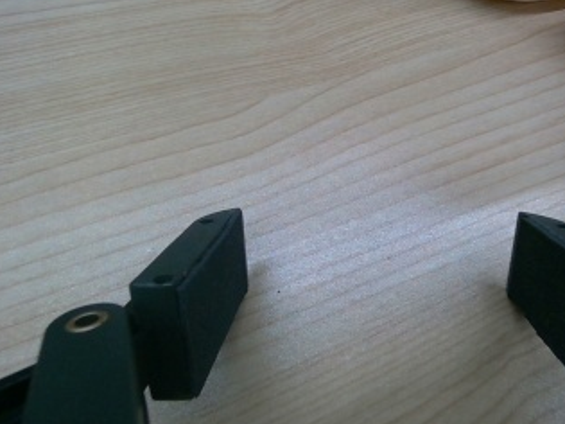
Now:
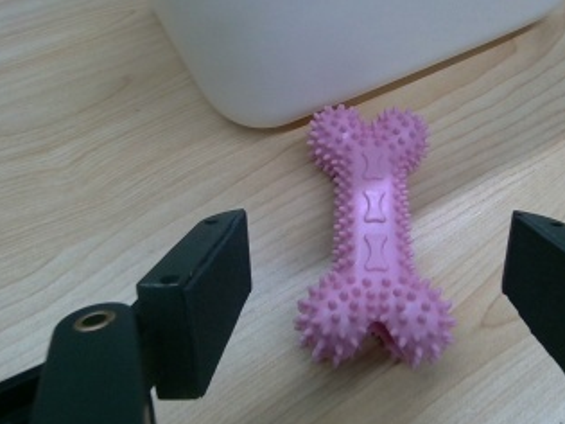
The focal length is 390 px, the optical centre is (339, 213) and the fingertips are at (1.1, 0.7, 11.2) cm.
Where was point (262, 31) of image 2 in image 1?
out of view
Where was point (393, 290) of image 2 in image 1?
out of view
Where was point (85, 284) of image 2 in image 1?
[297, 137]
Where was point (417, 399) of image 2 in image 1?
out of view
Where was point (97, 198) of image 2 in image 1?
[308, 49]
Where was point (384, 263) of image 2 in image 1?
out of view
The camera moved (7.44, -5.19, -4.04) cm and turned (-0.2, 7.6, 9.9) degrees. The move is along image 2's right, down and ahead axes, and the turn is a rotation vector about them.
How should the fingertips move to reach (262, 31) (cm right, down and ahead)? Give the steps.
Match in image 1: out of view, so can't triangulate
Estimated depth ≈ 15.2 cm
Right of the camera = (x − centre x) × depth / focal length = (262 − 339) × 15.2 / 390 = -3.0 cm
Down from the camera = (y − centre y) × depth / focal length = (31 − 213) × 15.2 / 390 = -7.1 cm
Offset = (right, down, depth) − fingertips = (-3.0, -7.1, 15.2) − (1.1, 0.7, 11.2) = (-4.1, -7.8, 4.0) cm
If I closed now, would that point be between the fingertips? no
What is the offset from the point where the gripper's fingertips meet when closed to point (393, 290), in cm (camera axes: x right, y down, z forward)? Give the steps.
Match in image 1: out of view, so can't triangulate
Estimated depth ≈ 13.9 cm
Right of the camera = (x − centre x) × depth / focal length = (393 − 339) × 13.9 / 390 = 1.9 cm
Down from the camera = (y − centre y) × depth / focal length = (290 − 213) × 13.9 / 390 = 2.7 cm
Offset = (right, down, depth) − fingertips = (1.9, 2.7, 13.9) − (1.1, 0.7, 11.2) = (0.8, 2.0, 2.7) cm
If I closed now, would that point be between the fingertips? no
